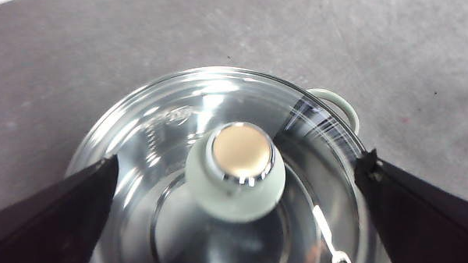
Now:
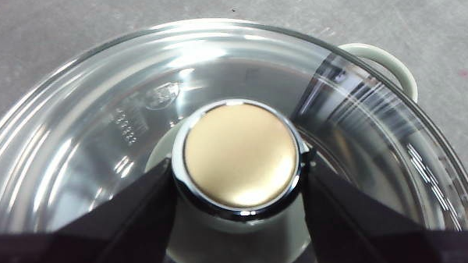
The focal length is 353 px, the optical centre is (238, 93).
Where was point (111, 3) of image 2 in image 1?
[130, 43]
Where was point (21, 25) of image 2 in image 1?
[55, 54]
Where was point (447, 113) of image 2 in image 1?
[389, 149]
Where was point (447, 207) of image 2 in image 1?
hidden
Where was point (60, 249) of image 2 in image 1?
on the gripper
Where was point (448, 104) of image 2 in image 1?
[391, 142]
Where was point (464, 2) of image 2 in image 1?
[408, 66]
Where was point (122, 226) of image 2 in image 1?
on the gripper
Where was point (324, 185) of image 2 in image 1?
on the gripper
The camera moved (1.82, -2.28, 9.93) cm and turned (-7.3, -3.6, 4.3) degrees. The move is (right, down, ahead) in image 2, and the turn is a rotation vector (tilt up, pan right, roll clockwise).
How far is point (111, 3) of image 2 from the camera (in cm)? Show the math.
Same point in image 1: (130, 43)
Lens distortion: small
Corrected for the turn = (130, 43) rotated by (7.3, 3.6, -4.3) degrees = (146, 5)
Shift in x = 146 − 111 = 35 px
Pixels from centre = 146 − 238 = -92 px
Depth = (focal length × move right − pixels from centre × move ahead) / shift = (353 × 1.82 − (-92) × 9.93) / 35 = (642.46 − (-913.56)) / 35 = 1556.02 / 35 = 44.5 cm
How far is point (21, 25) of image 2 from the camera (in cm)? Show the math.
Same point in image 1: (55, 54)
Lens distortion: small
Corrected for the turn = (55, 54) rotated by (7.3, 3.6, -4.3) degrees = (75, 23)
Shift in x = 75 − 21 = 54 px
Pixels from centre = 75 − 238 = -163 px
Depth = (focal length × move right − pixels from centre × move ahead) / shift = (353 × 1.82 − (-163) × 9.93) / 54 = (642.46 − (-1618.59)) / 54 = 2261.05 / 54 = 41.9 cm
